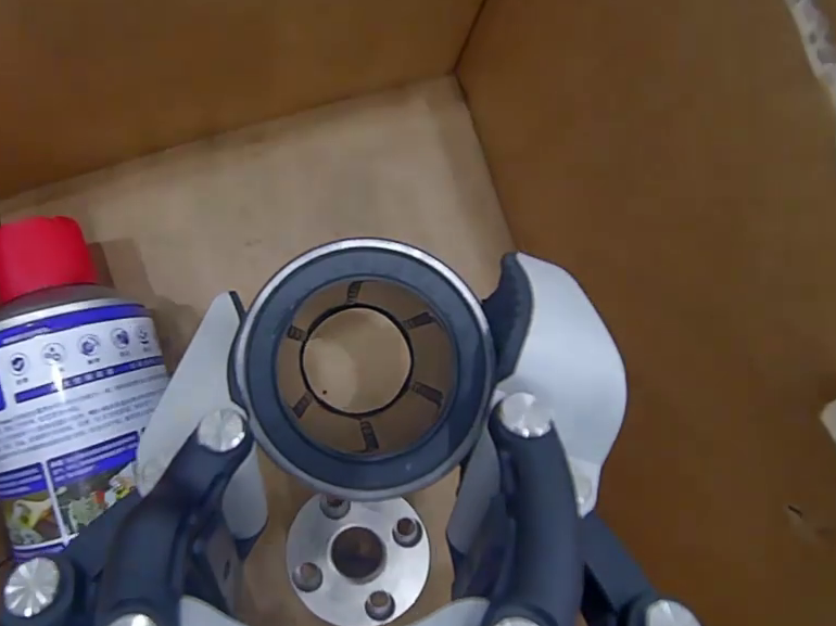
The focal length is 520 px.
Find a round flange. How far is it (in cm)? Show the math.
Location: (355, 561)
Opposite edges: (286, 561), (427, 565)
Apparent size = √((427 − 286)² + (565 − 561)²) = 141 px
Real size ≈ 5.4 cm
Distance = focal length × real size / apparent size = 520 × 5.4 / 141 = 19.9 cm
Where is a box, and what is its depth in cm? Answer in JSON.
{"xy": [648, 180], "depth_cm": 13.0}
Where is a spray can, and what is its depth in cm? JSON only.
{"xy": [62, 398], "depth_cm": 16.1}
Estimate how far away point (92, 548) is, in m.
0.082
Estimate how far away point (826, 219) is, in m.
0.086
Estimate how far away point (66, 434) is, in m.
0.161
